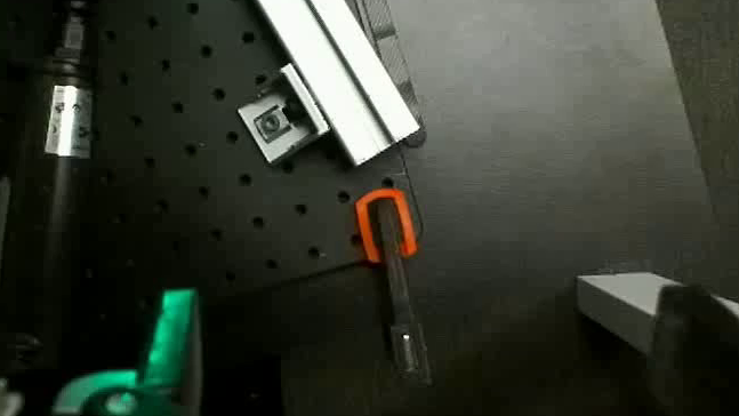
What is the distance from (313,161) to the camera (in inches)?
18.86

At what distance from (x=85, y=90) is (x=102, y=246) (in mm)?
91

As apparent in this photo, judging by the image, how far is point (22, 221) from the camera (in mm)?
447

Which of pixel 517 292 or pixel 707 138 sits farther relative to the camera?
pixel 707 138

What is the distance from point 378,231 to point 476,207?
0.194ft

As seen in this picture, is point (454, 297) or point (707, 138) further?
point (707, 138)

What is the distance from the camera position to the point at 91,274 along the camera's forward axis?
0.483 m

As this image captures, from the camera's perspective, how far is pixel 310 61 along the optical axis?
1.485 ft

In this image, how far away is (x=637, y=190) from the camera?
1.611ft

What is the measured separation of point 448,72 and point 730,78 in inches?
37.73

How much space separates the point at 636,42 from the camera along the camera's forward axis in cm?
48.8

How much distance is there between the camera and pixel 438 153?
0.490m

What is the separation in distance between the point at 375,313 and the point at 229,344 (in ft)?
0.290

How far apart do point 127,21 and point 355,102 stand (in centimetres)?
14.2

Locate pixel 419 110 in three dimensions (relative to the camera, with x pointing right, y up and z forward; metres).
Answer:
(0.028, 0.056, 0.488)

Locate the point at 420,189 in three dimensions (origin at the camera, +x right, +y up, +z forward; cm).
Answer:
(2.9, 1.1, 49.1)

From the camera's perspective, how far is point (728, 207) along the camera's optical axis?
132.1 centimetres

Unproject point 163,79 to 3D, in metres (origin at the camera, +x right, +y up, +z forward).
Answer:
(-0.119, 0.074, 0.477)

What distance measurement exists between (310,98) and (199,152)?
0.076 m

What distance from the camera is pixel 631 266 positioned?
49.3cm
